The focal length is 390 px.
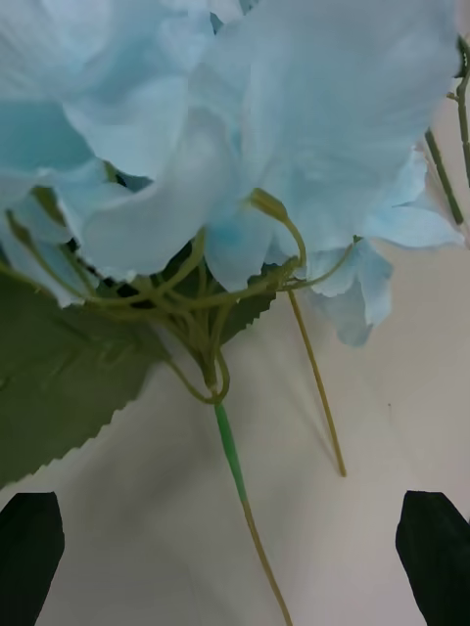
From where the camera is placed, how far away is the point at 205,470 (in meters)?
0.184

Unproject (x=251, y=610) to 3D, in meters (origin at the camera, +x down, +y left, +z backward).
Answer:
(0.151, -0.009, -0.192)

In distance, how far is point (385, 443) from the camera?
0.267 metres

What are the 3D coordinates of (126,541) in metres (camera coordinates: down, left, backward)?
(0.096, 0.045, -0.160)

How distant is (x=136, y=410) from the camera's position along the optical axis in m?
0.168

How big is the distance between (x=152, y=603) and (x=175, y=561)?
18mm

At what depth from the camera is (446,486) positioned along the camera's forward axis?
0.308 metres

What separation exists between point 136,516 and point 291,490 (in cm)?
9.0

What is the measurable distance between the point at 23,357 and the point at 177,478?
87 mm

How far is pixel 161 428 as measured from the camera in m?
0.173

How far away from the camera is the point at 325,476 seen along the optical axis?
0.757 ft

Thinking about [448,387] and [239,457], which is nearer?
[239,457]

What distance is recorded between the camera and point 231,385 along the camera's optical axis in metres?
0.197

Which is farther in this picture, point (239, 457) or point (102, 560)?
point (239, 457)

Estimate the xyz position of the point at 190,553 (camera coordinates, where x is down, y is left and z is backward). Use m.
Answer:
(0.111, 0.020, -0.176)

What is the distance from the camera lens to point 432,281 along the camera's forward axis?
1.063ft

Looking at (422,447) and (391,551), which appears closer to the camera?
(391,551)

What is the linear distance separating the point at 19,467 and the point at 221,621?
12.5 centimetres

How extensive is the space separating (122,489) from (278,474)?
0.088 m

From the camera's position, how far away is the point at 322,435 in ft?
0.762

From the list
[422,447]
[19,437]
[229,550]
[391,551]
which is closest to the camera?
[19,437]

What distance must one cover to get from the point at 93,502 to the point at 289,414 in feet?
0.364

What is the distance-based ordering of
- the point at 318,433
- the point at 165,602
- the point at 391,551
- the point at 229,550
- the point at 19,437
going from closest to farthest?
1. the point at 19,437
2. the point at 165,602
3. the point at 229,550
4. the point at 318,433
5. the point at 391,551
